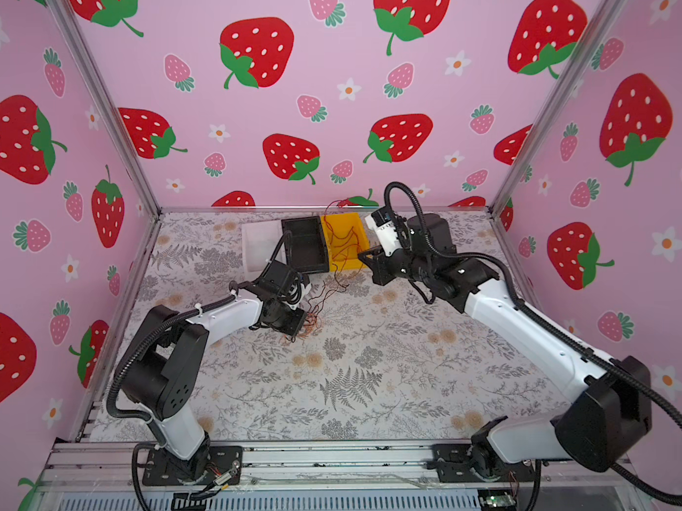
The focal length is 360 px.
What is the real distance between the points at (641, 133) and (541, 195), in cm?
33.0
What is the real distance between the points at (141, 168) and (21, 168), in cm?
44.0
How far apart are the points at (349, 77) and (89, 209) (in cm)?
74.9
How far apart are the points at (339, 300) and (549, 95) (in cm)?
79.0
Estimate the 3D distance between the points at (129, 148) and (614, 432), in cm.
119.8
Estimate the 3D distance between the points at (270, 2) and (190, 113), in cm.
35.6
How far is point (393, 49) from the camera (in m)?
0.877
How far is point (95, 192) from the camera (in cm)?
93.7
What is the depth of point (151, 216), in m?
1.254
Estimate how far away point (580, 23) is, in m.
0.830
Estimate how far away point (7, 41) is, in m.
0.660
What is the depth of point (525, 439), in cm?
56.7
